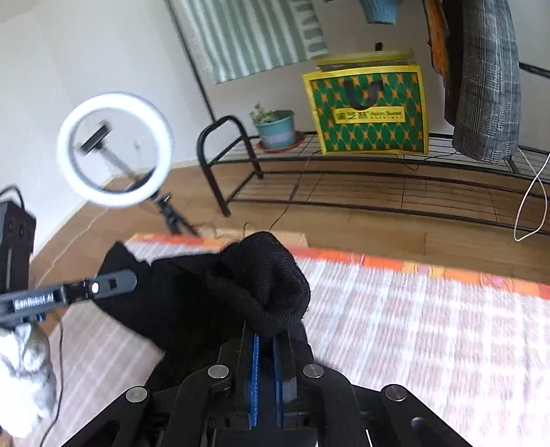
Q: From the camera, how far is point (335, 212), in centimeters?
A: Around 93.5 centimeters.
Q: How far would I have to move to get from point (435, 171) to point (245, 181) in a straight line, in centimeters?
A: Straight line: 83.4 centimeters.
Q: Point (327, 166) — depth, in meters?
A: Depth: 1.147 meters.
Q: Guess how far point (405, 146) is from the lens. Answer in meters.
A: Looks like 0.661 meters.
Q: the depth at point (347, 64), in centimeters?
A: That's 65.3 centimeters.
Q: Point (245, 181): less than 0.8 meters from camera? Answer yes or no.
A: No
